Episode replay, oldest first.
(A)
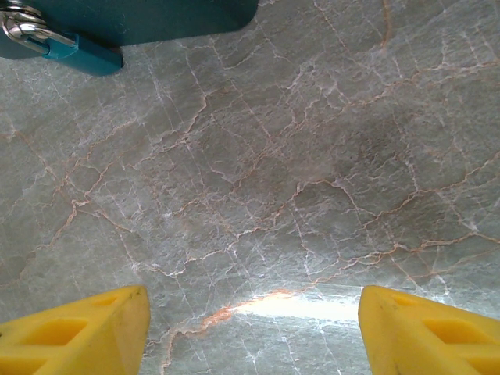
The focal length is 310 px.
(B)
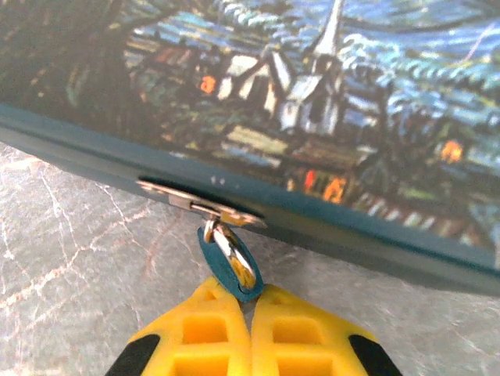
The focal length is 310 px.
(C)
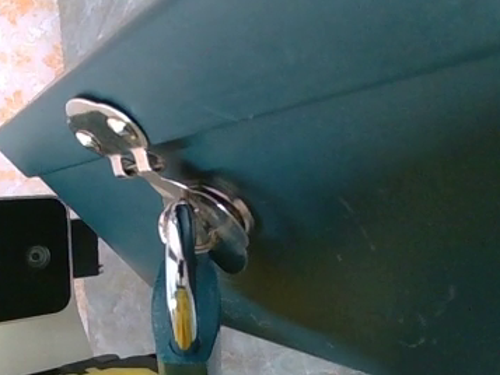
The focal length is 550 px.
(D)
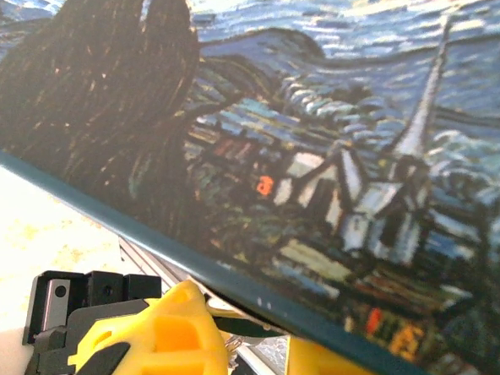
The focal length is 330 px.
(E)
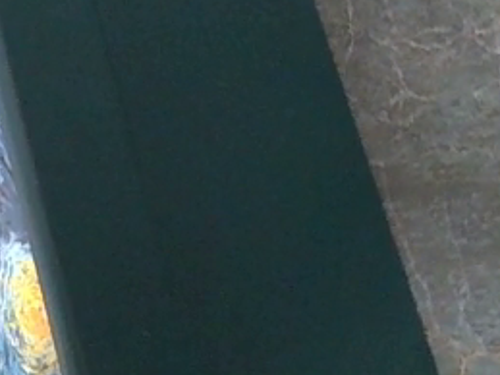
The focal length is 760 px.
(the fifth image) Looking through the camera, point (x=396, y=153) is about 13.9 centimeters away.
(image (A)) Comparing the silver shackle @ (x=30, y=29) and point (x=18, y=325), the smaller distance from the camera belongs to point (x=18, y=325).
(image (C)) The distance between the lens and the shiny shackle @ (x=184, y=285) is 8.7 centimeters.
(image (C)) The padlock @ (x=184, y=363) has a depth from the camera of 8.8 centimeters.
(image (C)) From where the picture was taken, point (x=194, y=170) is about 8.4 centimeters away.
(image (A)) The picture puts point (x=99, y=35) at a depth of 13.7 centimeters.
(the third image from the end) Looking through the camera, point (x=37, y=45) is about 66.1 centimeters away.
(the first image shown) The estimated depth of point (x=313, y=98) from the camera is 12.2 centimeters.
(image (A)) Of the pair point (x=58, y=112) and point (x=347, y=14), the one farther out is point (x=58, y=112).
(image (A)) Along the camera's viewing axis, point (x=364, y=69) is 11.4 centimeters out.
